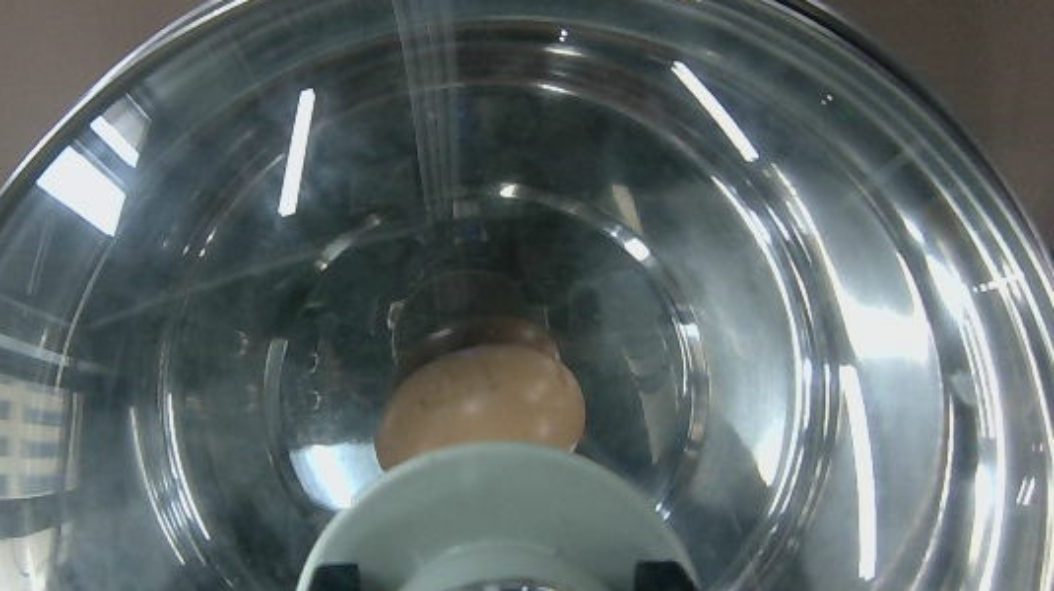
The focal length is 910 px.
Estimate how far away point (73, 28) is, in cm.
29.8
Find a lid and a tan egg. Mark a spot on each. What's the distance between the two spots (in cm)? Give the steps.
Lid: at (574, 125), depth ≈ 24.3 cm
Tan egg: at (491, 391), depth ≈ 26.0 cm
Difference in the image plane ≈ 7.6 cm
Depth difference = 26.0 − 24.3 = 1.7 cm
Distance = √(difference in the image plane² + depth difference²) = √(7.6² + 1.7²) = 7.8 cm
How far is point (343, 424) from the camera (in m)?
0.283
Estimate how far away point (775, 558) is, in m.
0.261
